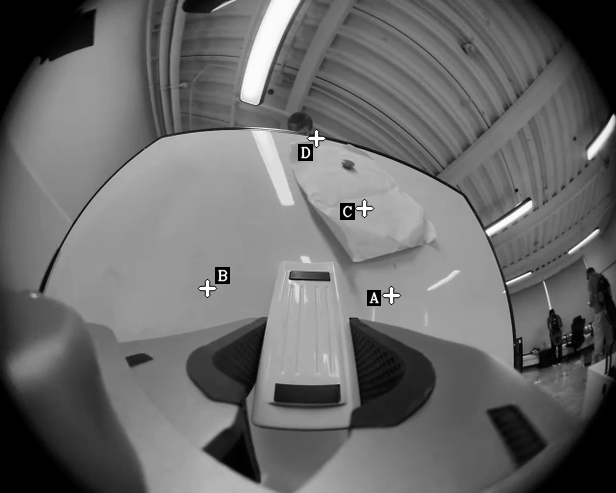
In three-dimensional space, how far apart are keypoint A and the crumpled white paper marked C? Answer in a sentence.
It's about 125 mm.
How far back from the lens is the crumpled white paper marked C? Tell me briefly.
Approximately 202 mm.
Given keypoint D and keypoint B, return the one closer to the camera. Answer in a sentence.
Keypoint B sits closer.
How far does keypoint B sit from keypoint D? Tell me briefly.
Best guess: 419 mm.
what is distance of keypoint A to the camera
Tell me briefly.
Estimated at 144 mm.
